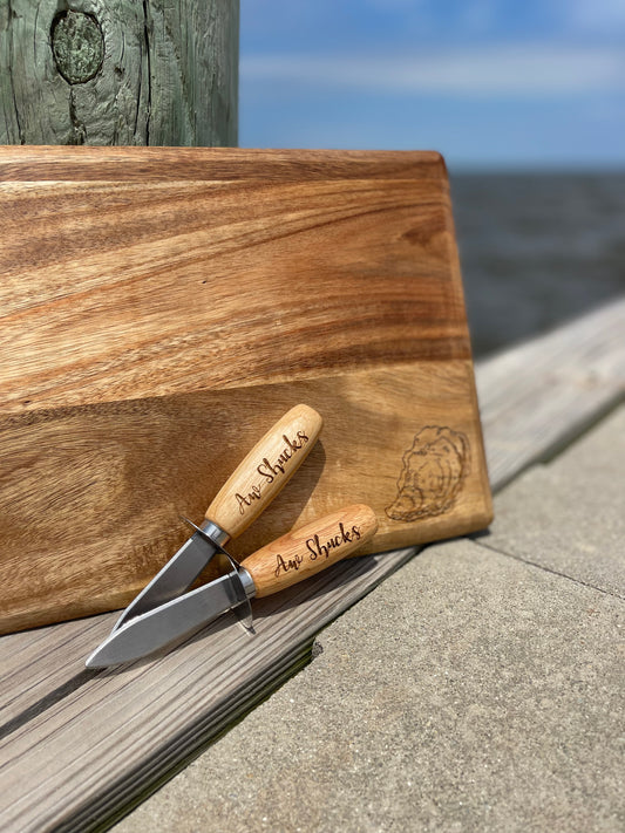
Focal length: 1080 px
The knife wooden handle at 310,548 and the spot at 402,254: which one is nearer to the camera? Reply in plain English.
The knife wooden handle at 310,548 is nearer the lens.
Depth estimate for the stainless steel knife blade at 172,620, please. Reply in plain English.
It's roughly 18.9 inches from the lens.
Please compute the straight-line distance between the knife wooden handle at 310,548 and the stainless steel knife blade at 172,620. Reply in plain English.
Looks like 2.9 inches.
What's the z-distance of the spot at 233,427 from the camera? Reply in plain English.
20.8 inches.
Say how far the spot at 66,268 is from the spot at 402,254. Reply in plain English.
About 7.3 inches.
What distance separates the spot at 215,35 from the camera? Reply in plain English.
It's roughly 22.5 inches from the lens.
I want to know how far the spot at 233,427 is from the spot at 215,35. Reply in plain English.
I get 8.3 inches.
